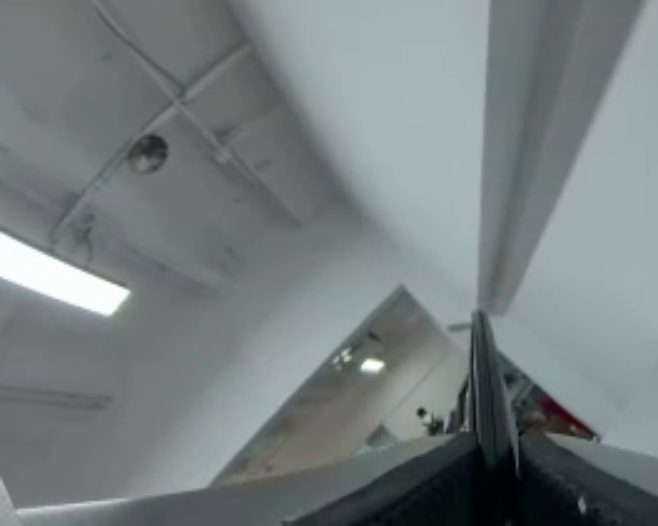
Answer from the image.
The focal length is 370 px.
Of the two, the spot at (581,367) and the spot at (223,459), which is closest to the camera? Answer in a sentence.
Between the spot at (581,367) and the spot at (223,459), the lens is nearest to the spot at (581,367).
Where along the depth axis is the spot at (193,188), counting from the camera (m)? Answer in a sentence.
The range from the camera to the spot at (193,188) is 2.26 meters.
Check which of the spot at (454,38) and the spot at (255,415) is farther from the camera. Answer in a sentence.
For the spot at (454,38) versus the spot at (255,415), the deeper object is the spot at (255,415).
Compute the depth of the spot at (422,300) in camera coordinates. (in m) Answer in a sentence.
The picture puts the spot at (422,300) at a depth of 2.39 meters.
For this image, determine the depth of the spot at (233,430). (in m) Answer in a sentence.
Looking through the camera, the spot at (233,430) is about 2.62 meters away.
